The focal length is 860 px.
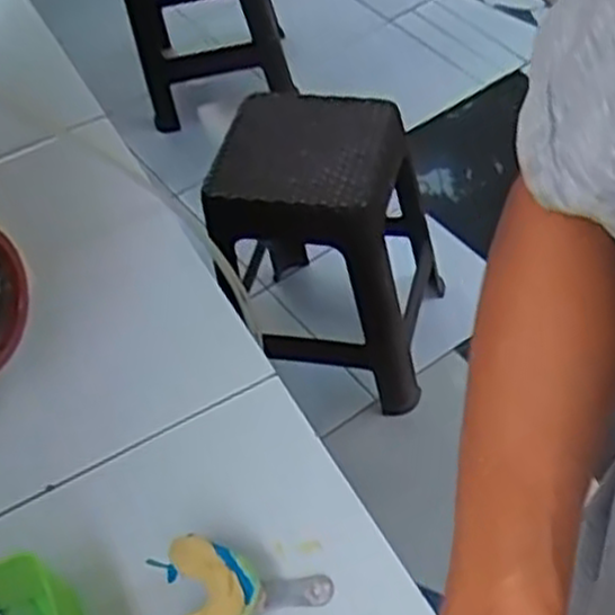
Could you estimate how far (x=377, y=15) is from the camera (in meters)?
2.38

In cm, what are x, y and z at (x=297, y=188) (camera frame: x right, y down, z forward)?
(-0.9, -17.3, 137.0)

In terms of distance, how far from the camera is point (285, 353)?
59.89 inches

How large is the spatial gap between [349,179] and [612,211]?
104.9 centimetres

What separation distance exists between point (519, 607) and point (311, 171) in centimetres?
114.9

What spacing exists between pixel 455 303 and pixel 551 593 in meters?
1.45

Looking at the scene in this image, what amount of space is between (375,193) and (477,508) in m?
1.07

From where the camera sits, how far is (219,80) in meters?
2.29

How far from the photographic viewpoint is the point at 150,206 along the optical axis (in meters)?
0.83

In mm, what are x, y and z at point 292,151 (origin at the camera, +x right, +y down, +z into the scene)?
(-17, -235, 1421)

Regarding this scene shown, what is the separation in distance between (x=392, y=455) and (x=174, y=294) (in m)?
0.88

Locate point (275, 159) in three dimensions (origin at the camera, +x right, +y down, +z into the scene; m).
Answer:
(-0.043, -0.222, 1.417)

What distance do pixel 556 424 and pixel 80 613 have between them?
380 millimetres

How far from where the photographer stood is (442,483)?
1.61 metres

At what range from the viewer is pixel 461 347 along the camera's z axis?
1.69 metres

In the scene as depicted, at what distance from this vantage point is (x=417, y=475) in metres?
1.62

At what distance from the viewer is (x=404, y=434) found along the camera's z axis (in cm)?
162.1

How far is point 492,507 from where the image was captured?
0.32 meters
